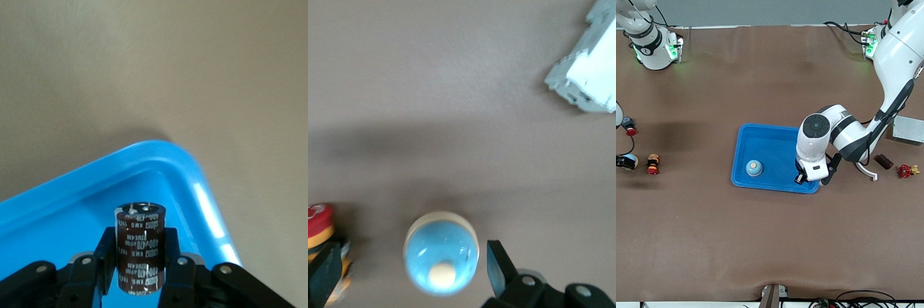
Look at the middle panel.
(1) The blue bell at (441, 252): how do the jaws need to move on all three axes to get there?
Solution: right 1.9 centimetres / down 1.5 centimetres / forward 1.8 centimetres
